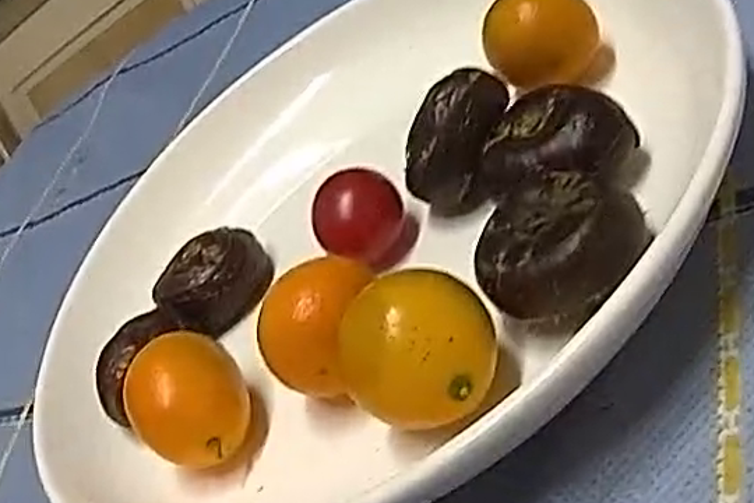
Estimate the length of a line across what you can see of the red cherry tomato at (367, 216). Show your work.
Physical size ≈ 2.8 cm
Endpoints: (313, 206), (403, 224)
Size in the image = √((403 − 313)² + (224 − 206)²) = 92 px
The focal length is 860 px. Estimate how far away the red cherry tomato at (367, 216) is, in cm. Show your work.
Depth = focal length × physical size / size in the image = 860 × 2.8 / 92 = 26.2 cm
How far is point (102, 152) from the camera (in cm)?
55.0
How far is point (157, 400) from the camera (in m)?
0.231
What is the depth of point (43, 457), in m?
0.253
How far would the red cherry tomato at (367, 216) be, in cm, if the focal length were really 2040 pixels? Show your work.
Depth = focal length × physical size / size in the image = 2040 × 2.8 / 92 = 62.1 cm
